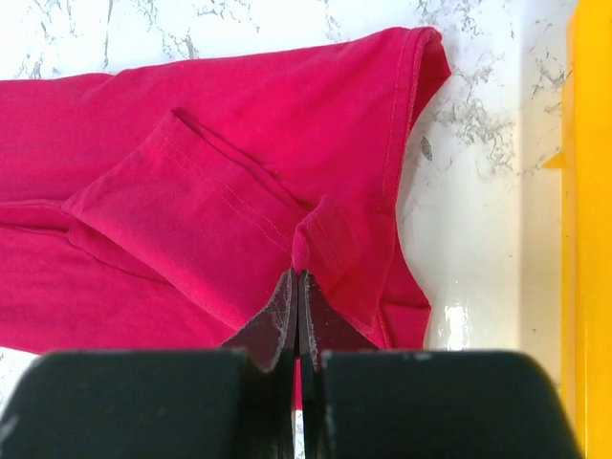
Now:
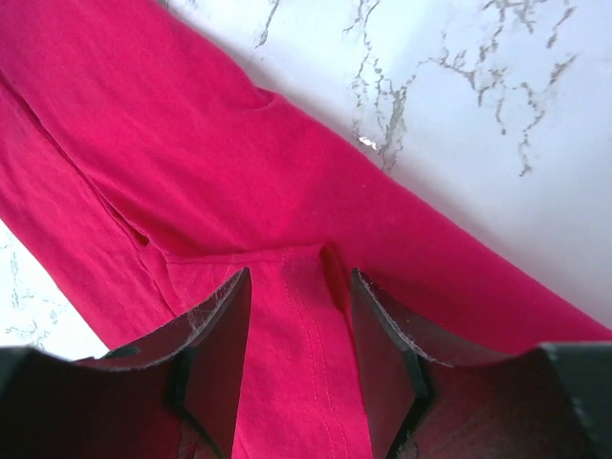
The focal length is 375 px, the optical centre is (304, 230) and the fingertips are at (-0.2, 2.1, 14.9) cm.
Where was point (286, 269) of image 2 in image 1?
[155, 136]
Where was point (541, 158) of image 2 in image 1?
[260, 21]
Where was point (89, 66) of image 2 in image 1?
out of view
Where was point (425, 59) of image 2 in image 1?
[190, 17]
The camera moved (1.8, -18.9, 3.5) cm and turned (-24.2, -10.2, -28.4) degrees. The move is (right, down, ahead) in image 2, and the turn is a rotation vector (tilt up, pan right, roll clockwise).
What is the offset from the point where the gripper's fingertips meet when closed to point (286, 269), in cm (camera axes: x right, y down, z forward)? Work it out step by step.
In image 1: (155, 136)
Lens distortion: small
Corrected for the turn = (155, 136) rotated by (24.2, 10.2, 28.4) degrees = (317, -112)
Shift in y = -112 - 269 = -381 px
Pixels from centre = -112 - 230 = -342 px
Depth = (focal length * move down - pixels from centre * move ahead) / shift = (375 * (-18.9) - (-342) * 3.5) / (-381) = (-7087.5 - (-1197)) / (-381) = -5890.5 / (-381) = 15.5 cm
Right of the camera = (x - centre x) * depth / focal length = (286 - 304) * 15.5 / 375 = -0.7 cm
Down from the camera = (y - centre y) * depth / focal length = (269 - 230) * 15.5 / 375 = 1.6 cm
Offset = (right, down, depth) - fingertips = (-0.7, 1.6, 15.5) - (-0.2, 2.1, 14.9) = (-0.5, -0.5, 0.6) cm
Between the fingers? maybe
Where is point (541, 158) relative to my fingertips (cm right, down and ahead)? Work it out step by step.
In image 1: (260, 21)
Lens distortion: small
Corrected for the turn = (260, 21) rotated by (24.2, 10.2, 28.4) degrees = (529, -250)
Shift in y = -250 - 158 = -408 px
Pixels from centre = -250 - 230 = -480 px
Depth = (focal length * move down - pixels from centre * move ahead) / shift = (375 * (-18.9) - (-480) * 3.5) / (-408) = (-7087.5 - (-1680)) / (-408) = -5407.5 / (-408) = 13.3 cm
Right of the camera = (x - centre x) * depth / focal length = (541 - 304) * 13.3 / 375 = 8.4 cm
Down from the camera = (y - centre y) * depth / focal length = (158 - 230) * 13.3 / 375 = -2.6 cm
Offset = (right, down, depth) - fingertips = (8.4, -2.6, 13.3) - (-0.2, 2.1, 14.9) = (8.6, -4.7, -1.6) cm
Between the fingers? no
